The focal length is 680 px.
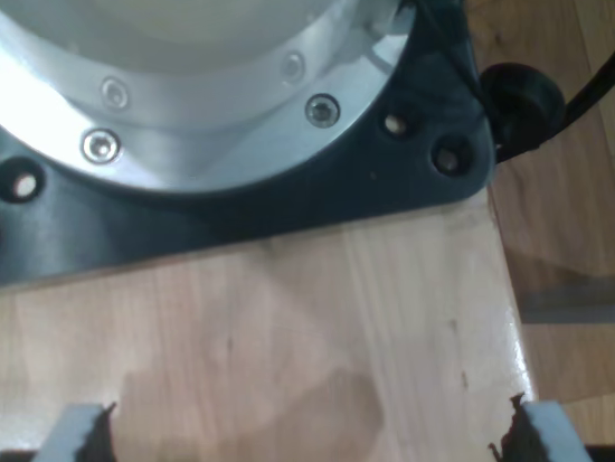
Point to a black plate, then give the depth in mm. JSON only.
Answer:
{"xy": [248, 192], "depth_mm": 173}

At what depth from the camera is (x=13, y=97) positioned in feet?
0.53

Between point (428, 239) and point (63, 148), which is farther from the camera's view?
point (428, 239)

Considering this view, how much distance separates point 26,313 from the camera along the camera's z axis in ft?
0.56

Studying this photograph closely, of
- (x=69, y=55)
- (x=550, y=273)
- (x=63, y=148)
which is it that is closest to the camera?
(x=69, y=55)

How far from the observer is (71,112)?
16.2cm

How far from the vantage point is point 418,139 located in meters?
0.18

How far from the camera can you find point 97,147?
6.39 inches

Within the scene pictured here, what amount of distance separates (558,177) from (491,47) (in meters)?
0.21

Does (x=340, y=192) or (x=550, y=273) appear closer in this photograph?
(x=340, y=192)

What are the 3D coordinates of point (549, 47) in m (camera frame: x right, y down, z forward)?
(0.356, -0.269, 1.004)

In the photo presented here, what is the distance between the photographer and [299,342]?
176 mm

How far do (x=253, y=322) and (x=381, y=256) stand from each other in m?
0.04

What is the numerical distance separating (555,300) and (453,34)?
0.77 meters

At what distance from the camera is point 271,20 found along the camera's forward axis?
13.0 cm

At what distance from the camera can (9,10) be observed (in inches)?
4.87

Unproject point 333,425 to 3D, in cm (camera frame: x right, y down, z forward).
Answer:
(0.7, 5.0, 17.4)

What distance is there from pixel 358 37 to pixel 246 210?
5.1 cm
